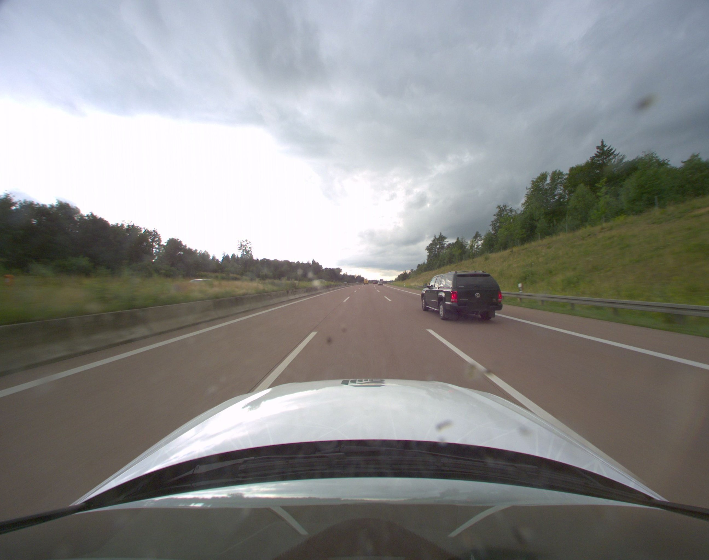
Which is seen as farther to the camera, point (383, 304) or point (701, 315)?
point (383, 304)

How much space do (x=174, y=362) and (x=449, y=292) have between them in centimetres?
823

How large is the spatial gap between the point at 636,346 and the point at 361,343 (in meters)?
6.14

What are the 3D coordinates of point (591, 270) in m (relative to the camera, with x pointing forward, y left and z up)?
(18.51, -16.22, 0.52)

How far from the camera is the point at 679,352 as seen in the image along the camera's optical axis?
5.31m

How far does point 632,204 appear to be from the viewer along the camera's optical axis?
2981 cm

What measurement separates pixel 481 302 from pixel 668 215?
24252 millimetres

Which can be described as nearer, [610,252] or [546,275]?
[610,252]

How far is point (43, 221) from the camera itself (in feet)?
113

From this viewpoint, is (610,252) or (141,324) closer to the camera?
(141,324)

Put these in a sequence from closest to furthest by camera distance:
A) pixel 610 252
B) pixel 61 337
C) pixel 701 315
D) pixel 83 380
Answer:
1. pixel 83 380
2. pixel 61 337
3. pixel 701 315
4. pixel 610 252

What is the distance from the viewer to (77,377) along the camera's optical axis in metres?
4.35

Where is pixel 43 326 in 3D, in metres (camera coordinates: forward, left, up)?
(5.25, 6.25, -0.93)

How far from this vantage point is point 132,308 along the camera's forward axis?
744 centimetres

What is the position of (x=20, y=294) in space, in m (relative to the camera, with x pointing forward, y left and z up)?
(6.12, 7.84, -0.37)

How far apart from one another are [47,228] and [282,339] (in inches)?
1888

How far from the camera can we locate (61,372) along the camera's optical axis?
458 cm

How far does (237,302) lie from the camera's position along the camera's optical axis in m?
13.2

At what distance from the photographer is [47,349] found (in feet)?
17.1

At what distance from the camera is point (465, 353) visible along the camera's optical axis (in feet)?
18.1

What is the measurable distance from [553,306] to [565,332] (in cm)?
675

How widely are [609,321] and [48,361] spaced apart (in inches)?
597

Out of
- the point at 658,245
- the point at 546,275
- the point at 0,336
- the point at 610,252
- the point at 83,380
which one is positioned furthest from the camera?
the point at 546,275
